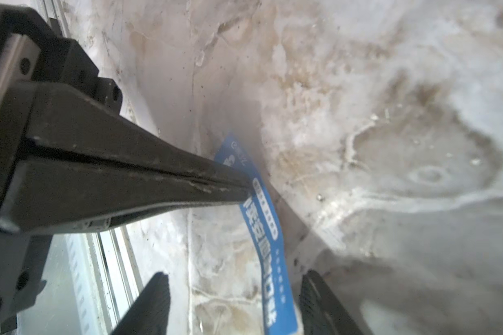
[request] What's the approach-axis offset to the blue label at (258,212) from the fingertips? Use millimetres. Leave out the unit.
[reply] 25
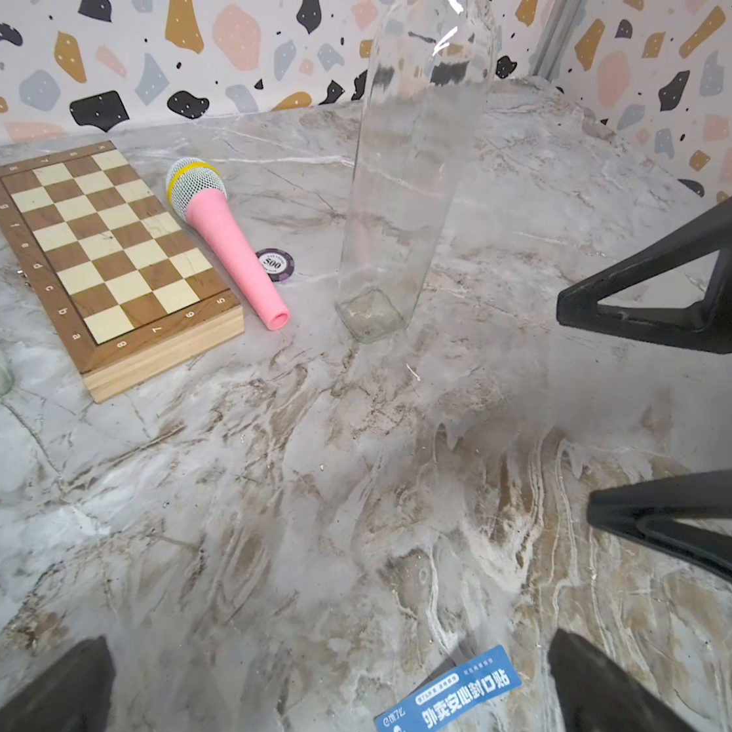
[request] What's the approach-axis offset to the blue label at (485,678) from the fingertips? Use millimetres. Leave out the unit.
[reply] 95
